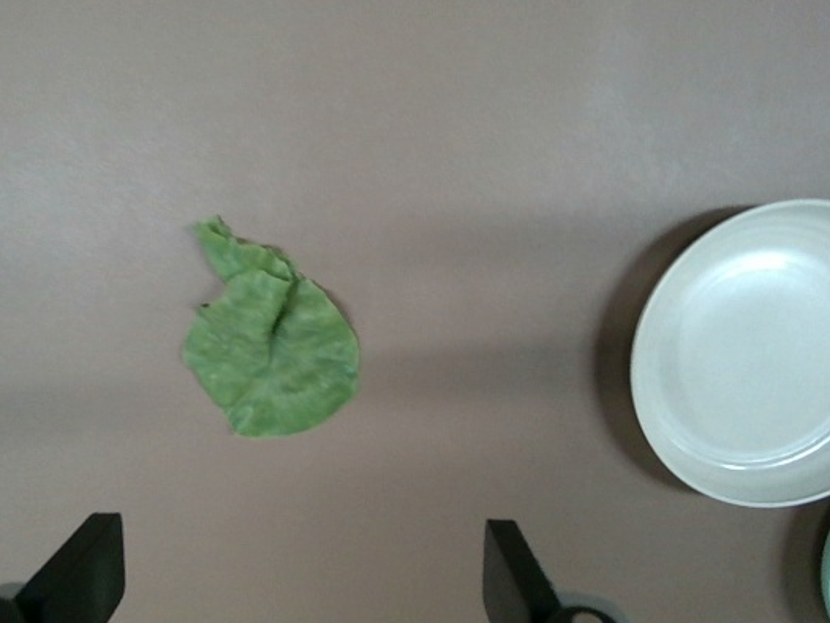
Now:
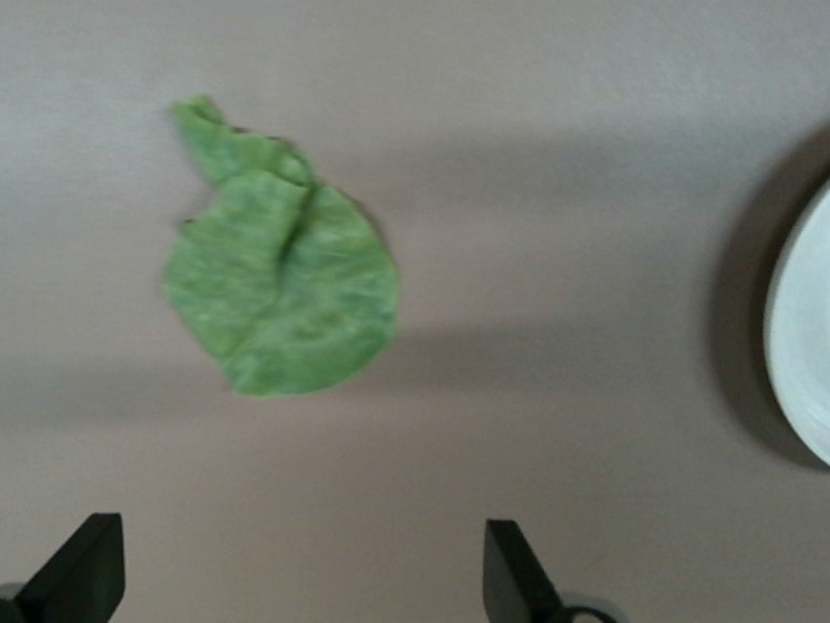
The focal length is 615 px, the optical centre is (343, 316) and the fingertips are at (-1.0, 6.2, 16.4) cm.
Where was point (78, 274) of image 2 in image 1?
[119, 344]
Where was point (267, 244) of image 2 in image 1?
[262, 322]
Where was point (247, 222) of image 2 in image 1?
[247, 306]
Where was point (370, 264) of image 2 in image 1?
[338, 336]
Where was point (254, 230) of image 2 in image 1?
[252, 312]
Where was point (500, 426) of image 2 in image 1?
[442, 459]
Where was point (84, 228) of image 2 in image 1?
[125, 310]
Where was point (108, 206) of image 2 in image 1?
[144, 294]
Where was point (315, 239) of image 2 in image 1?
[297, 318]
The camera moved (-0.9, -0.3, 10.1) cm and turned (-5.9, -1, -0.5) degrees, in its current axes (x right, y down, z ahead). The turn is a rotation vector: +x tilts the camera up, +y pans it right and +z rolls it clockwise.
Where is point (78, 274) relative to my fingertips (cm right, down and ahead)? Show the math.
Match in image 1: (119, 344)
Lens distortion: small
Without the rotation = (119, 344) rotated by (5.9, 1, 0.5) degrees = (131, 279)
Parallax in x = 131 - 78 = 53 px
Pixels from centre = 131 - 343 = -212 px
Depth = (focal length * move right - pixels from centre * move ahead) / parallax = (615 * (-0.9) - (-212) * 10.1) / 53 = (-553.5 - (-2141.2)) / 53 = 1587.7 / 53 = 30.0 cm
Right of the camera = (x - centre x) * depth / focal length = (78 - 343) * 30.0 / 615 = -12.9 cm
Down from the camera = (y - centre y) * depth / focal length = (274 - 316) * 30.0 / 615 = -2.0 cm
From the fingertips = (right, down, depth) - fingertips = (-12.9, -2.0, 30.0) - (-1.0, 6.2, 16.4) = (-11.9, -8.2, 13.6) cm
Between the fingers? no
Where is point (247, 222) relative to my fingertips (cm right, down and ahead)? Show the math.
Match in image 1: (247, 306)
Lens distortion: small
Without the rotation = (247, 306) rotated by (5.9, 1, 0.5) degrees = (258, 242)
Parallax in y = 242 - 222 = 20 px
Pixels from centre = 242 - 316 = -74 px
Depth = (focal length * move down - pixels from centre * move ahead) / parallax = (615 * (-0.3) - (-74) * 10.1) / 20 = (-184.5 - (-747.4)) / 20 = 562.9 / 20 = 28.1 cm
Right of the camera = (x - centre x) * depth / focal length = (247 - 343) * 28.1 / 615 = -4.4 cm
Down from the camera = (y - centre y) * depth / focal length = (222 - 316) * 28.1 / 615 = -4.3 cm
From the fingertips = (right, down, depth) - fingertips = (-4.4, -4.3, 28.1) - (-1.0, 6.2, 16.4) = (-3.4, -10.5, 11.7) cm
Between the fingers? no
